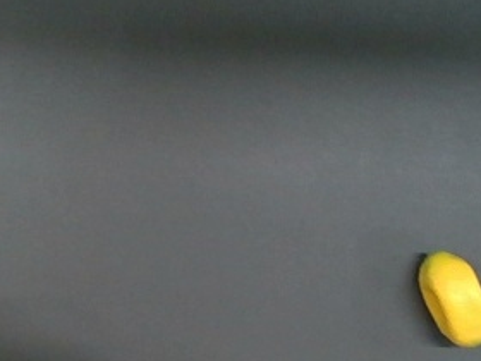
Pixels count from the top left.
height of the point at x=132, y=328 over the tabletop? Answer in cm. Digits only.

0.0

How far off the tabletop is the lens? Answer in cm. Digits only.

61.6

